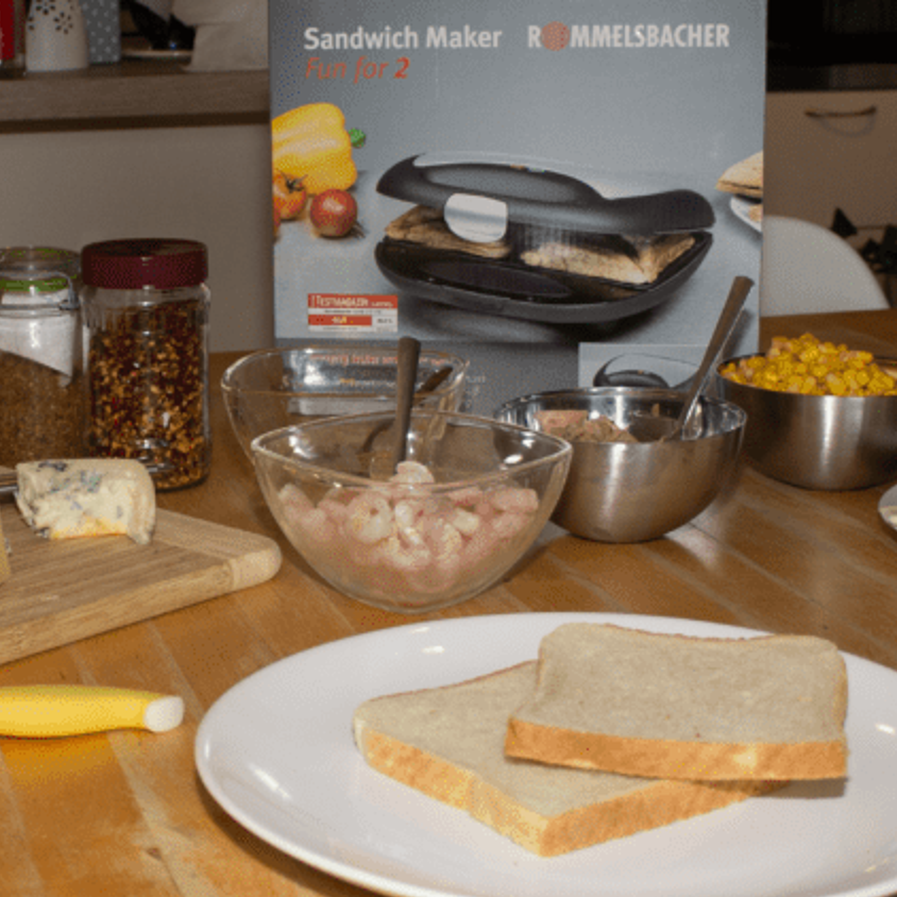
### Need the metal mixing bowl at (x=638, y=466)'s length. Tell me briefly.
Roughly 11.1 centimeters at its longest.

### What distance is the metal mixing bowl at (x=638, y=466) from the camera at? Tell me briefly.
100.0 centimeters, roughly.

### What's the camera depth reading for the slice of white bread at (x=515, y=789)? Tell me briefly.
Depth: 72.9 centimeters.

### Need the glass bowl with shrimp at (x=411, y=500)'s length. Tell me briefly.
12.2 centimeters or so.

